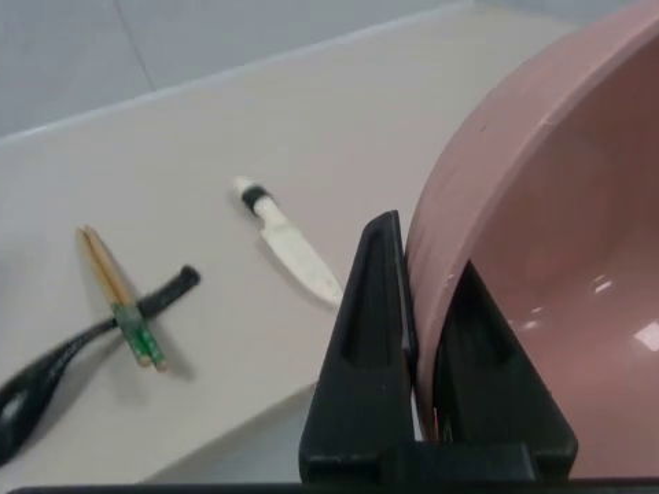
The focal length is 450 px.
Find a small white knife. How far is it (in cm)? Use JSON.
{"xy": [295, 253], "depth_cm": 35.9}
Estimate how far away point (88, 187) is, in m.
0.457
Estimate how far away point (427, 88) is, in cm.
61.6
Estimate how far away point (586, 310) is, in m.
0.154
